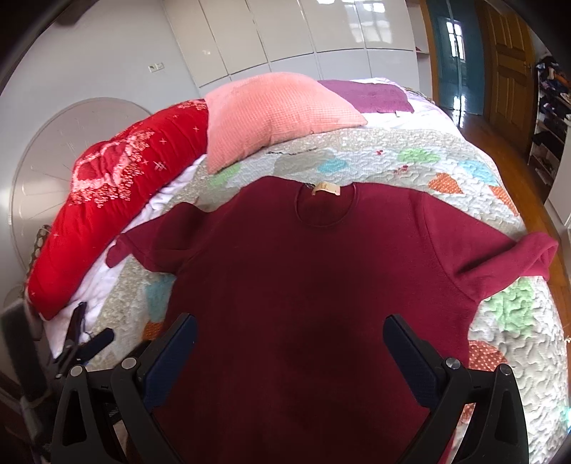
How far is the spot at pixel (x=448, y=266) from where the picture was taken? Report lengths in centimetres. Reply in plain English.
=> From the viewpoint of this photo, the spot at pixel (x=448, y=266) is 19.6 centimetres away.
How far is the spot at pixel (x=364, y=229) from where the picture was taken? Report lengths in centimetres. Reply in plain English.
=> From the viewpoint of this photo, the spot at pixel (x=364, y=229) is 26.9 centimetres away.
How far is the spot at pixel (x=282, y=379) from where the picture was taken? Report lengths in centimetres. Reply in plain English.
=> From the viewpoint of this photo, the spot at pixel (x=282, y=379) is 18.0 centimetres away.
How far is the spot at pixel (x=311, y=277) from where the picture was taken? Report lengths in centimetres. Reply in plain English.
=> From the viewpoint of this photo, the spot at pixel (x=311, y=277) is 24.7 centimetres away.
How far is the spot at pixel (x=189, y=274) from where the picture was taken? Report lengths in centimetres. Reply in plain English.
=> From the viewpoint of this photo, the spot at pixel (x=189, y=274) is 28.7 centimetres away.
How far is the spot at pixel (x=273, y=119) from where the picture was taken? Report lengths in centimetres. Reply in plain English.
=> From the viewpoint of this photo, the spot at pixel (x=273, y=119) is 44.1 centimetres away.
